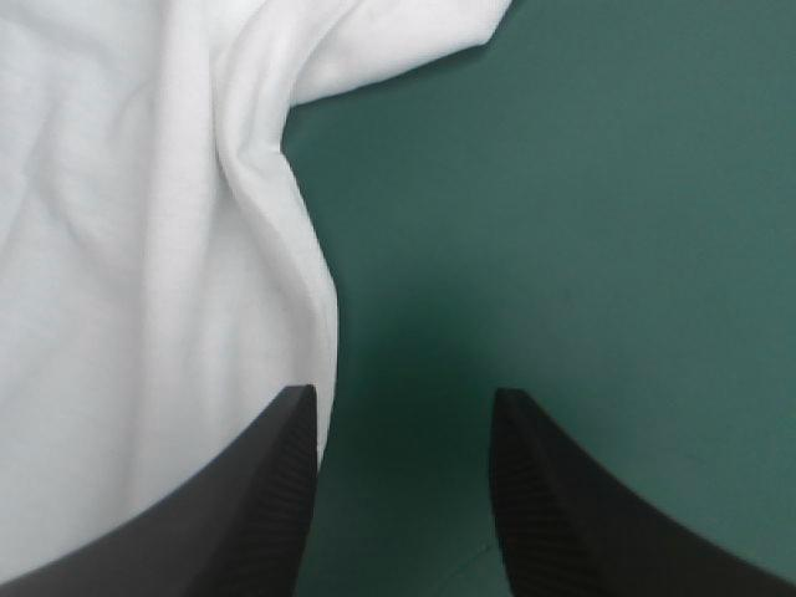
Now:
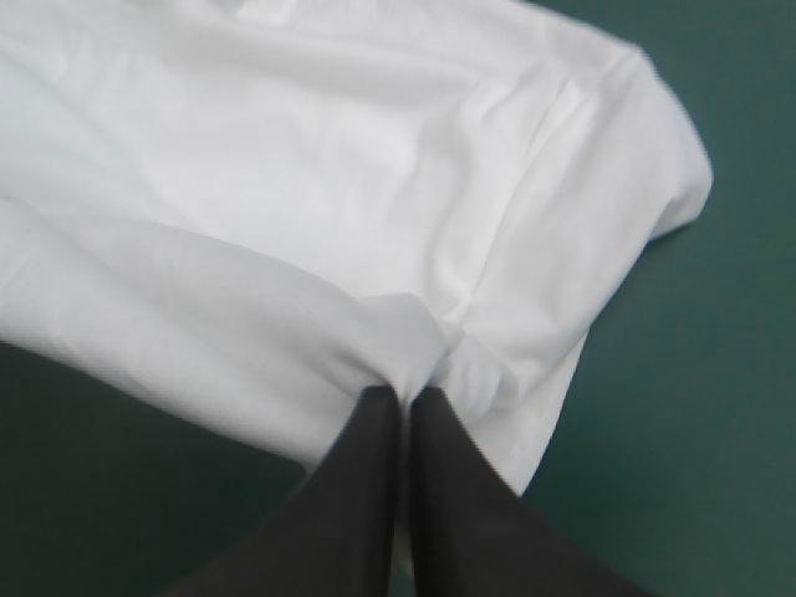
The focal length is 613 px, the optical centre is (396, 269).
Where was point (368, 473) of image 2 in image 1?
on the gripper
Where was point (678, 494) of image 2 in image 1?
out of view
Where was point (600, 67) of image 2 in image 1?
out of view
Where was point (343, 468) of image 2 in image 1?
on the gripper
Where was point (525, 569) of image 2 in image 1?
on the gripper
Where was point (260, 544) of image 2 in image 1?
on the gripper
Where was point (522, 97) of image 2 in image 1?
out of view
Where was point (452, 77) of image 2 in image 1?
out of view
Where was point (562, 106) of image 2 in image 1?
out of view
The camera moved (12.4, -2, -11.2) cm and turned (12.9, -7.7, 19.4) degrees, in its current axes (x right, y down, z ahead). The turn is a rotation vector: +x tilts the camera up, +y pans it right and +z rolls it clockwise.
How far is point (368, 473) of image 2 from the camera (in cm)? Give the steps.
In image 1: it moves with the camera, so can't triangulate
Estimated depth ~ 8.6 cm
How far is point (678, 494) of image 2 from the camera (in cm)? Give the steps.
In image 1: out of view, so can't triangulate
Estimated depth ~ 22.4 cm
